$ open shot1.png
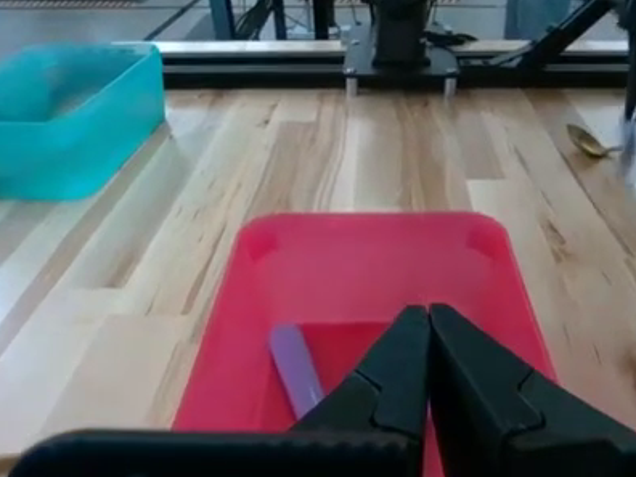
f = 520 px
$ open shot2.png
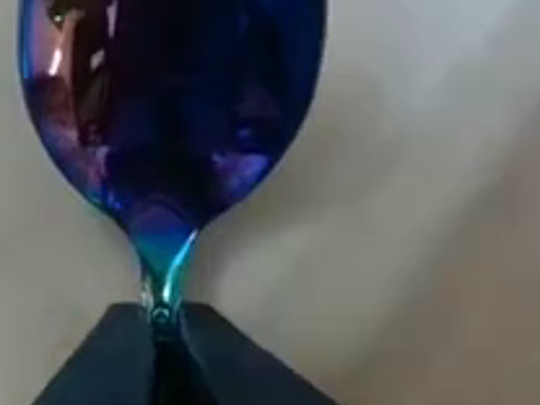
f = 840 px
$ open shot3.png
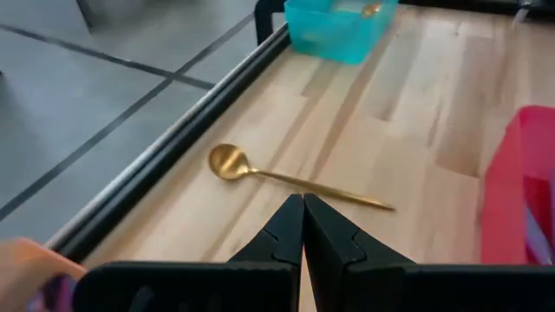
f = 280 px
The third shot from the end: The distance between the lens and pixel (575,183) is 39.2 centimeters.
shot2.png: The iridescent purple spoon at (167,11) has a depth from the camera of 9.6 centimeters.
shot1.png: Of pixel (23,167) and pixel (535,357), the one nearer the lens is pixel (535,357).
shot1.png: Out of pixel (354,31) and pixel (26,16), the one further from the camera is pixel (26,16).
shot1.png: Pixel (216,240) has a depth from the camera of 36.6 centimeters.
